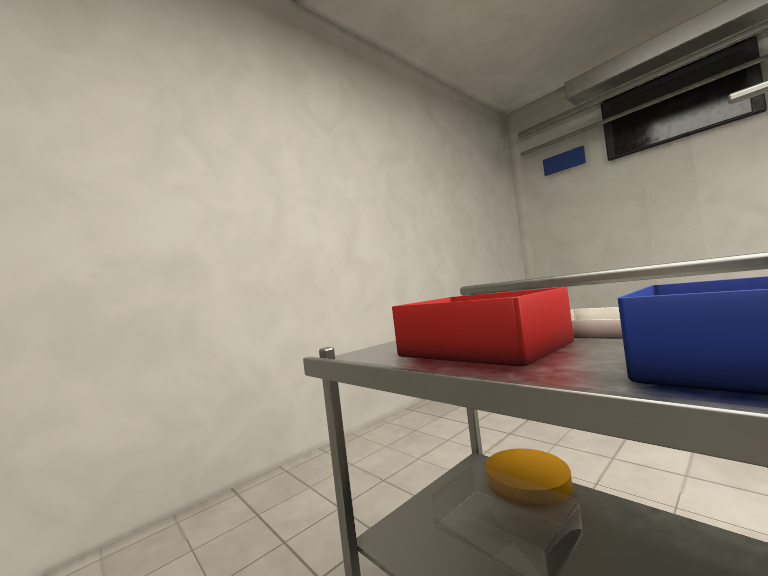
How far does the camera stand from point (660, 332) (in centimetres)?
44.1

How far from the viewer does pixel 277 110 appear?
2.46 metres

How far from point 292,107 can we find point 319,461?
8.327 ft

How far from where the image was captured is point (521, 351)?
2.034ft

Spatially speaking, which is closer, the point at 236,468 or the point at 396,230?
the point at 236,468

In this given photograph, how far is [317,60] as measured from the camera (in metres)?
2.74

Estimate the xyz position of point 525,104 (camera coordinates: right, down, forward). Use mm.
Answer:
(1949, -2527, 4655)

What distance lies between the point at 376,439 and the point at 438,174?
2728 mm

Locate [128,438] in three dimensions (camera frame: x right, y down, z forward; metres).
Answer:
(-1.303, 0.768, 1.724)

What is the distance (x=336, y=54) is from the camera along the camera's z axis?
2.88m

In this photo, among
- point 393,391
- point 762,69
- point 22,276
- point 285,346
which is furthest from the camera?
point 762,69

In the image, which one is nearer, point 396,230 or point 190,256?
point 190,256

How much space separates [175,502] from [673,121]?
209.26 inches

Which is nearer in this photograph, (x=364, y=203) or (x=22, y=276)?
(x=22, y=276)

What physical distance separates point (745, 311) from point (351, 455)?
226.1 cm

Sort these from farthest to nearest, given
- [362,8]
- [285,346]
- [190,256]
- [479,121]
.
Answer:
[479,121] → [362,8] → [285,346] → [190,256]

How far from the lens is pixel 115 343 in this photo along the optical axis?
1724 mm

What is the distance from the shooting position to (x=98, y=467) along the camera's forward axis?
163.8 centimetres

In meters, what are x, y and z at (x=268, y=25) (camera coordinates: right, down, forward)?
(-0.846, -1.922, 2.475)

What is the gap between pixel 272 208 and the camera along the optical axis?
2.36m

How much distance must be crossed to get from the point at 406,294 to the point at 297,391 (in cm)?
133.5

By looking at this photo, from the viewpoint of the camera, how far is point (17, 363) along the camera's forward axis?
1.49 meters

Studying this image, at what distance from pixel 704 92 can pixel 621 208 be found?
123.4cm
